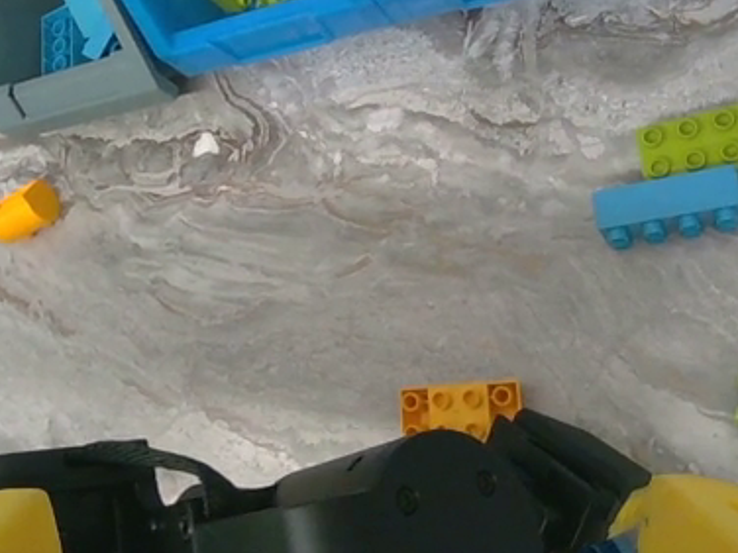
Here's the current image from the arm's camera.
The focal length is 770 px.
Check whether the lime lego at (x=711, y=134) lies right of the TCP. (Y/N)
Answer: Y.
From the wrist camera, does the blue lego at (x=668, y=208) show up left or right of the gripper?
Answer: Right.
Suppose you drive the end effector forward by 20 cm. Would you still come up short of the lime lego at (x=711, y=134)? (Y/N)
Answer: Y.
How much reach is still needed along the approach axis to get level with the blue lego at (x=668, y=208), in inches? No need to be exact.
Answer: 10 in.
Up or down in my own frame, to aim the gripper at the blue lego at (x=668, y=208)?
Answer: Down.
